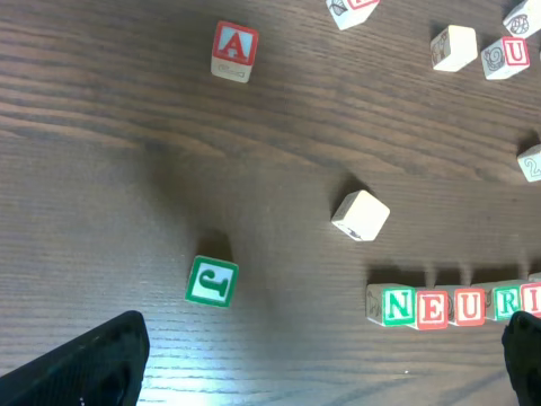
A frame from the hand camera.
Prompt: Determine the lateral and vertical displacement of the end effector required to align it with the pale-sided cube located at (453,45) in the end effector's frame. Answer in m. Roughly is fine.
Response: To line the gripper up with the pale-sided cube located at (453,45) in its own frame, it should move 0.12 m to the right and 0.06 m up.

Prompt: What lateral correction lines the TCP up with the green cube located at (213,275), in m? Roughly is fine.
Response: 0.07 m to the left to line up with the green cube located at (213,275).

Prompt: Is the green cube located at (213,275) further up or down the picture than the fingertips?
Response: The green cube located at (213,275) is further up in the picture.

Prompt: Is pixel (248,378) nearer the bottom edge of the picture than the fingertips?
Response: Yes.

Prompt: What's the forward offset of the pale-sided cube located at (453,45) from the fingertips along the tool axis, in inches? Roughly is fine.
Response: 12 in.

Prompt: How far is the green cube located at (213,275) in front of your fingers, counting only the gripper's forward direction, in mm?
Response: Roughly 130 mm.

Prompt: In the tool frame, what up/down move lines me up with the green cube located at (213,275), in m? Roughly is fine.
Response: For the arm to point straight at the green cube located at (213,275), its up/down shift in gripper coordinates is 0.08 m down.

